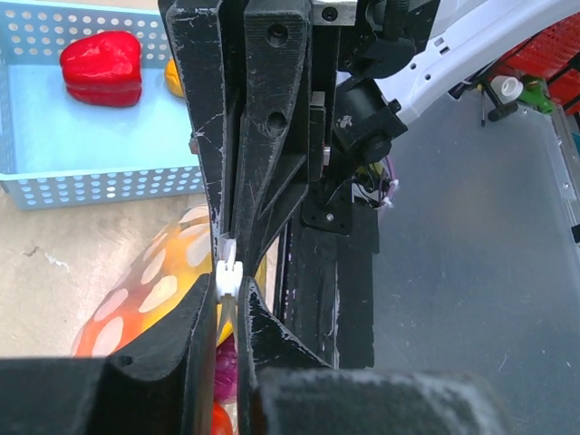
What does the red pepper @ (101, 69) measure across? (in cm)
Best guess: 8.4 cm.

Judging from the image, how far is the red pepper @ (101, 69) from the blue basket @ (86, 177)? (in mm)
Just about 148 mm.

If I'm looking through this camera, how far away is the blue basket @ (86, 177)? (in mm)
Estimated at 351 mm.

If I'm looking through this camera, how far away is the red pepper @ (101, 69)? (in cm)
Its depth is about 42.6 cm.

